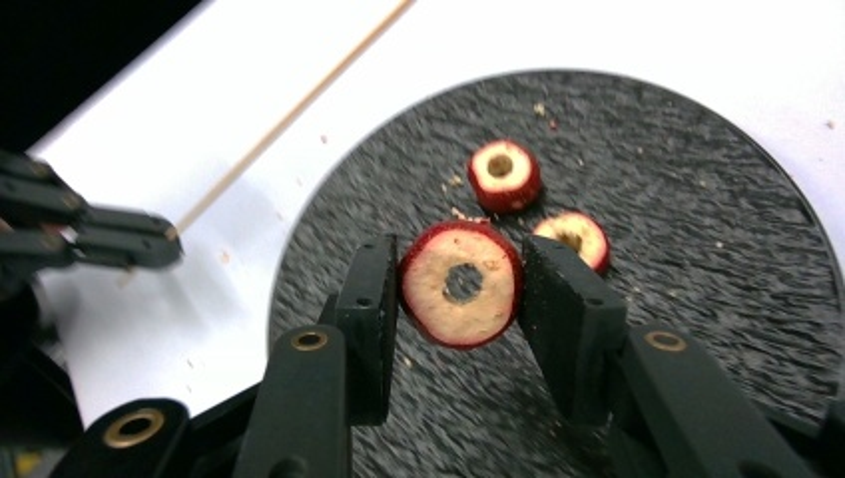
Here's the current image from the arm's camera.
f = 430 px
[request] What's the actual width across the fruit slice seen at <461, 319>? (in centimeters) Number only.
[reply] 2.3
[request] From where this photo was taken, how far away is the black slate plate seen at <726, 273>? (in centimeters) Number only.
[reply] 14.7
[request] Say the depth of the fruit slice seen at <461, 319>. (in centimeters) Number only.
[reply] 8.3
